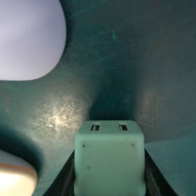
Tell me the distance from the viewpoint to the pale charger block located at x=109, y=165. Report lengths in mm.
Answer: 72 millimetres, roughly.
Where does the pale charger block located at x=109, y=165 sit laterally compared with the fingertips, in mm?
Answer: Best guess: 1 millimetre to the right.
